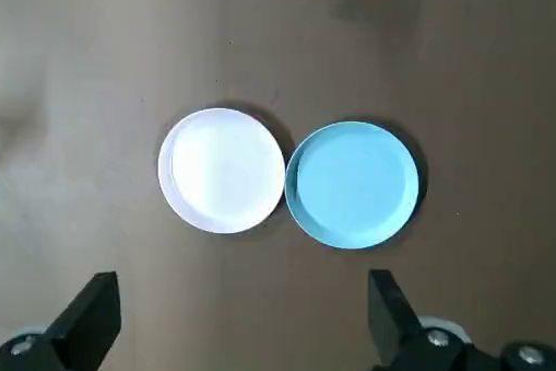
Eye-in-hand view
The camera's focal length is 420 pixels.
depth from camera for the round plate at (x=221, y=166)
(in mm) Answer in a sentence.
From where the picture was taken, the round plate at (x=221, y=166) is about 616 mm away.
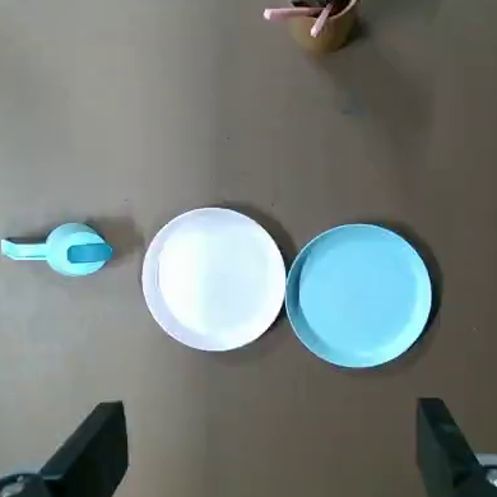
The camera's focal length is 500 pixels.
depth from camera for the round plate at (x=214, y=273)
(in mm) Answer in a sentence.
From where the picture was taken, the round plate at (x=214, y=273) is about 640 mm away.
